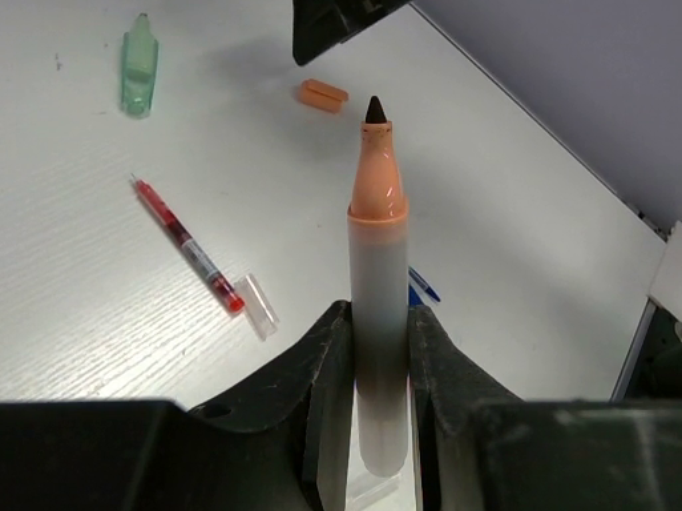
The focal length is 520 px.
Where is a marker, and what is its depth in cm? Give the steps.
Pixel: (379, 201)
Edges: (351, 286), (407, 286)
Size in the image = 407 - 351 = 56 px
Actual size ≈ 1.3 cm
Depth = focal length × actual size / size in the image = 520 × 1.3 / 56 = 12.1 cm
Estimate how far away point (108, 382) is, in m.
0.285
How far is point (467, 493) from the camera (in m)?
0.030
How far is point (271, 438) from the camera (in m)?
0.041
